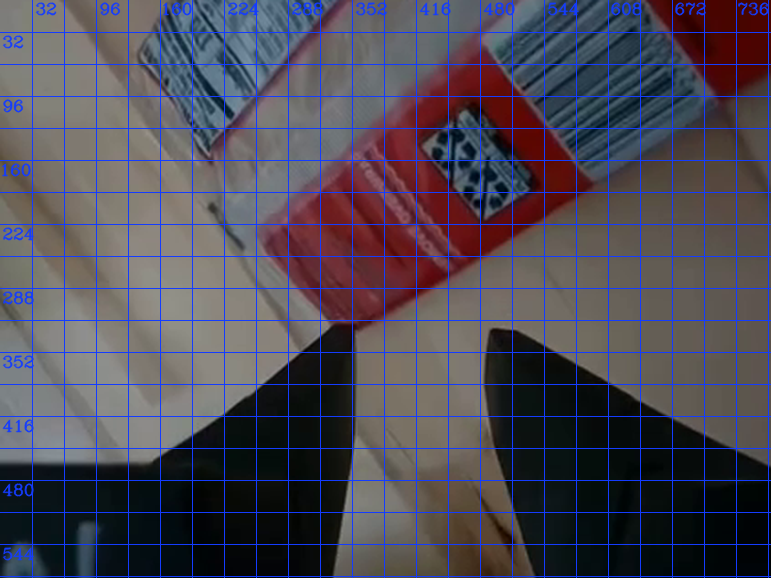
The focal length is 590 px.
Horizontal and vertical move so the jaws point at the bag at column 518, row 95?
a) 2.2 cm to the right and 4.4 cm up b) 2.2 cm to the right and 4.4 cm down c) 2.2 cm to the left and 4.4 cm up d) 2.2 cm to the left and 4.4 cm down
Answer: a
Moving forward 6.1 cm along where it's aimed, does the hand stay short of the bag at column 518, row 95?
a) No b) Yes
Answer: a
